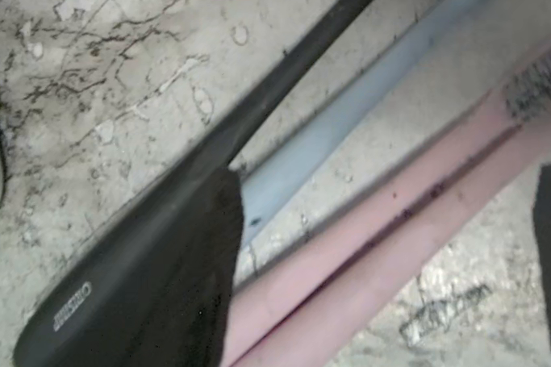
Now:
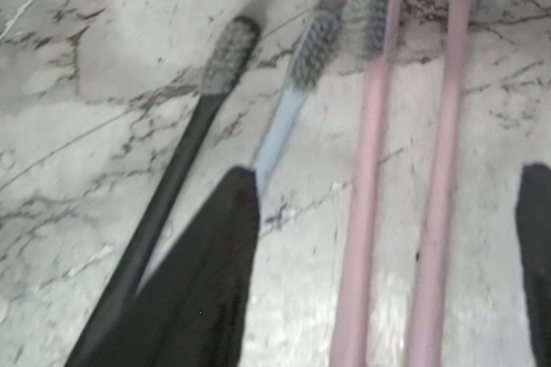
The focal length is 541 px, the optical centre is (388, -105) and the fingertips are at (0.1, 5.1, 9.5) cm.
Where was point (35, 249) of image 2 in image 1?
[129, 69]
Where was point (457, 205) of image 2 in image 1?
out of view
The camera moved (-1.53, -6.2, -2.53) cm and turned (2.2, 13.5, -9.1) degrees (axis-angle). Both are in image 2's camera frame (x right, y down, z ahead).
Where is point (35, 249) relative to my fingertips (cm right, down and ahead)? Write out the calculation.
In image 1: (129, 69)
Lens distortion: small
With the camera's turn undone = (129, 69) rotated by (-2.2, -13.5, 9.1) degrees = (-89, 61)
Parallax in y = 61 - 249 = -188 px
Pixels from centre = 61 - (-105) = 166 px
Depth = (focal length · move down - pixels from centre · move ahead) / parallax = (541 · (-6.2) - 166 · (-2.53)) / (-188) = (-3354.2 - (-419.98)) / (-188) = -2934.22 / (-188) = 15.6 cm
Right of the camera ≈ -10.2 cm
Down from the camera ≈ 9.5 cm
From the fingertips = (right, down, depth) - fingertips = (-10.2, 9.5, 15.6) - (0.1, 5.1, 9.5) = (-10.3, 4.4, 6.1) cm
Between the fingers? no
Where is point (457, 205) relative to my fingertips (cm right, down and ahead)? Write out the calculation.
In image 1: out of view, so can't triangulate
Depth by eye ≈ 16.1 cm
Right of the camera ≈ 2.1 cm
Down from the camera ≈ 8.6 cm
From the fingertips = (right, down, depth) - fingertips = (2.1, 8.6, 16.1) - (0.1, 5.1, 9.5) = (2.0, 3.5, 6.6) cm
Between the fingers? no
